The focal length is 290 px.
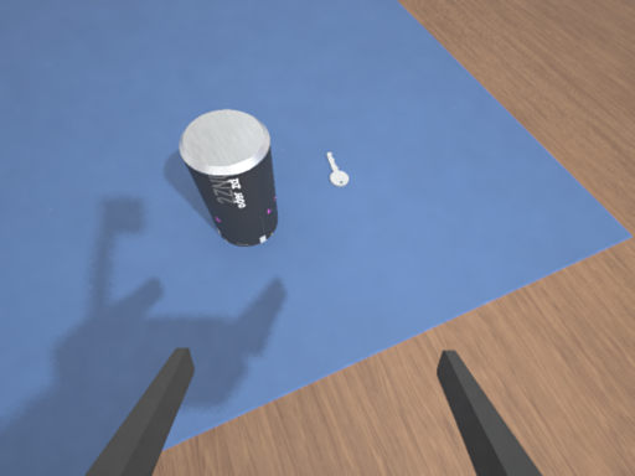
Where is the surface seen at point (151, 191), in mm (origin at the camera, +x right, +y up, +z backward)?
(-190, 53, -330)

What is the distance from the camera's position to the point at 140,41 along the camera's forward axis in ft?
1.513

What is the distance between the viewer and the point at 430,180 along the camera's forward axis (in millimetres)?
365

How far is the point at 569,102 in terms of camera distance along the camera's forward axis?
156.3 centimetres

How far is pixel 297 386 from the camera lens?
0.811 ft

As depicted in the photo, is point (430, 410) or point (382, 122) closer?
point (382, 122)

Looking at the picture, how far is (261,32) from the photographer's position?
0.495 metres

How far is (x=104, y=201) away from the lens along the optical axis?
1.049 feet

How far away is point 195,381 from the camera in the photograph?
24.4 centimetres

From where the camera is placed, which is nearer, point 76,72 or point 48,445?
point 48,445

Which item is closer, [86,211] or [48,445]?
[48,445]

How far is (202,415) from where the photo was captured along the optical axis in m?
0.233

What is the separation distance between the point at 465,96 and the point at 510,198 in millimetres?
196

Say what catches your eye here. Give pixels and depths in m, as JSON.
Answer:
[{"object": "key", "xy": [336, 175], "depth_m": 0.354}, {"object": "can", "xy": [233, 174], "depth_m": 0.202}]

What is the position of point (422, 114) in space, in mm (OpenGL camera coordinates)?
(154, 181, -423)

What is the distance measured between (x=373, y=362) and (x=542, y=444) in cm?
50.8

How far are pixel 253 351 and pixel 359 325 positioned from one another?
0.328 feet

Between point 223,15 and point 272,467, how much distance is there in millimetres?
1022
